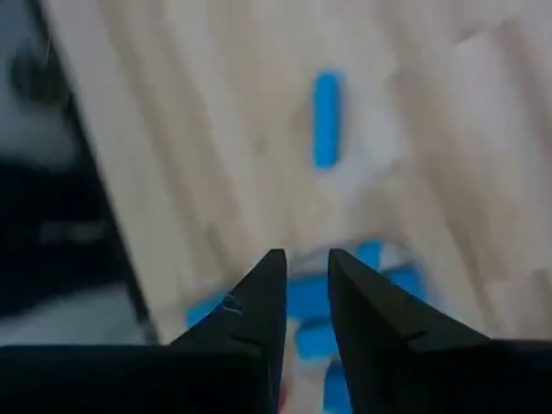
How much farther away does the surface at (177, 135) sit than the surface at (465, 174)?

Around 8.4 centimetres deeper.

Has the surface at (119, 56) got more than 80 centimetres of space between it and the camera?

no

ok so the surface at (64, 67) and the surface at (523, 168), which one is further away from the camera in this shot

The surface at (64, 67) sits farther back.

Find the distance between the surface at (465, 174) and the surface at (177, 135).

The distance is about 26.4 centimetres.

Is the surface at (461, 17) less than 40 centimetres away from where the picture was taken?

yes

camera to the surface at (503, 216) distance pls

It's 28.3 centimetres away.

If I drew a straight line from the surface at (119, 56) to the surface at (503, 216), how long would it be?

It's about 39.1 centimetres.

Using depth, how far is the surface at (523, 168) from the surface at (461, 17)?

Somewhere around 12.4 centimetres.

